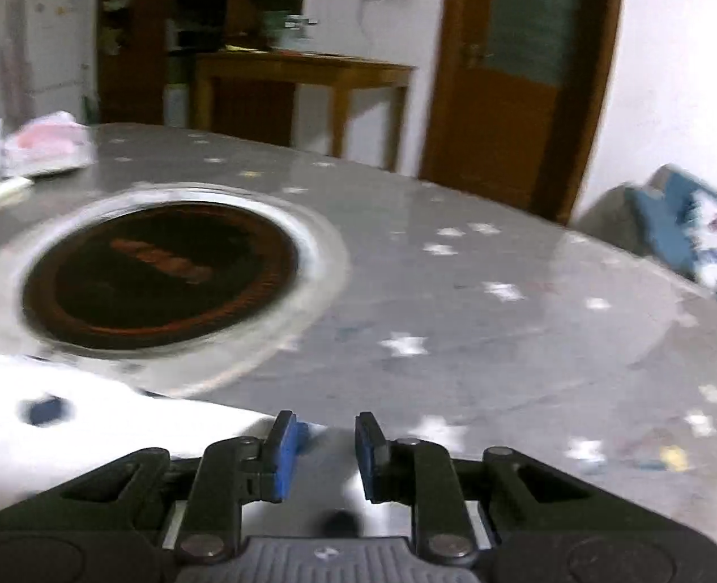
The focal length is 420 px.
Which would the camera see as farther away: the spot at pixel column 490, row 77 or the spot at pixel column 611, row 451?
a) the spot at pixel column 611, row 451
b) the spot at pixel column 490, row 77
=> b
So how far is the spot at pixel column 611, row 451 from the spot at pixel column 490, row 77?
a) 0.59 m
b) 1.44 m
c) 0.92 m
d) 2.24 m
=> d
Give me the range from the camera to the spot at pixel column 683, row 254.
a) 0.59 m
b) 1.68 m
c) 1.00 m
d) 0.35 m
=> c
